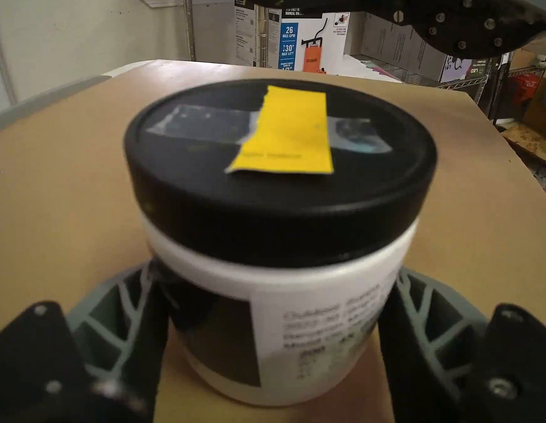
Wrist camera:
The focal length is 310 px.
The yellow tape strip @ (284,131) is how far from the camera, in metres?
0.07
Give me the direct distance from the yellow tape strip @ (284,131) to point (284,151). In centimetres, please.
1
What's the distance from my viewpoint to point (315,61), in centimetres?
69
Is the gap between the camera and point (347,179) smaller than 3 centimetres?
no
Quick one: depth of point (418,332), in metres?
0.07
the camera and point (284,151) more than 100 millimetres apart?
no
